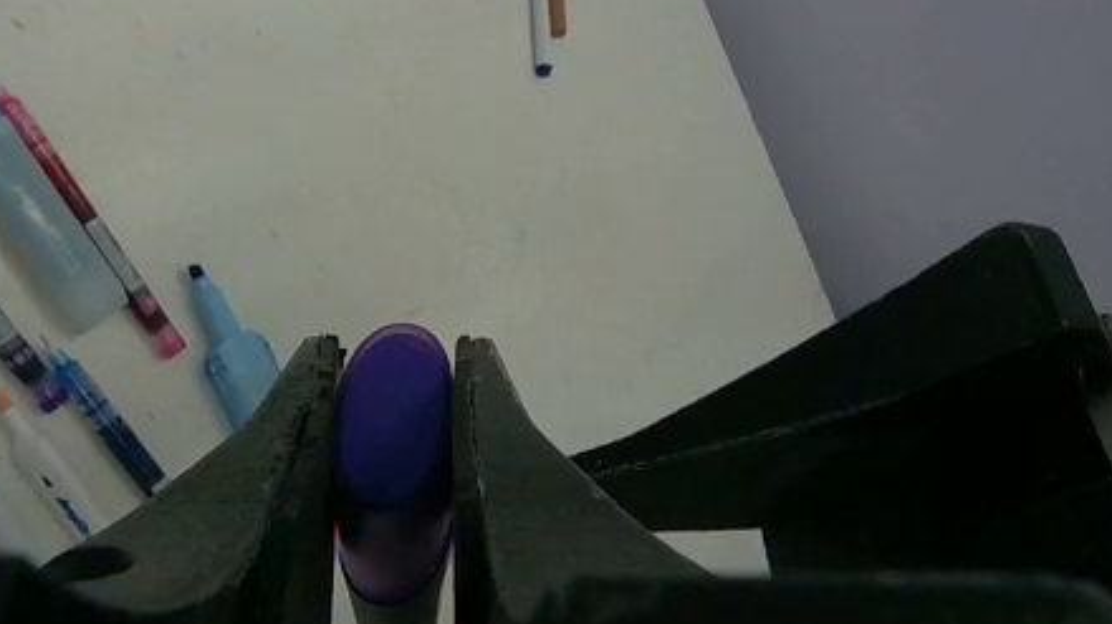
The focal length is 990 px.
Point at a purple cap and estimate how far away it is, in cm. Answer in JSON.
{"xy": [390, 448], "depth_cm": 11.8}
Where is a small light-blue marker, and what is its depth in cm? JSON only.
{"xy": [238, 365], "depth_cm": 37.7}
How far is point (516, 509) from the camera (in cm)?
8.3
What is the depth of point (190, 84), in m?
0.410
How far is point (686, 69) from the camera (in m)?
0.706
